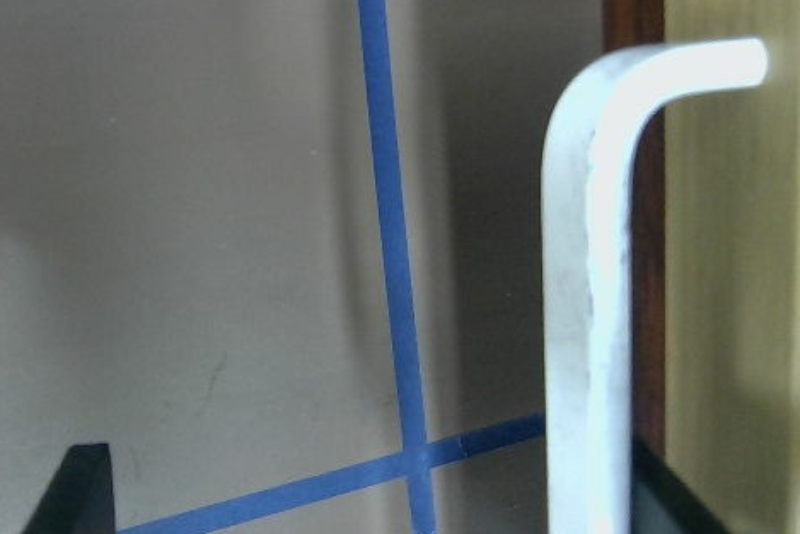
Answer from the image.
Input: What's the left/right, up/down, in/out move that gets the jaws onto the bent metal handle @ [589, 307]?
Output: Right 1.5 in / up 1.5 in / back 1.0 in.
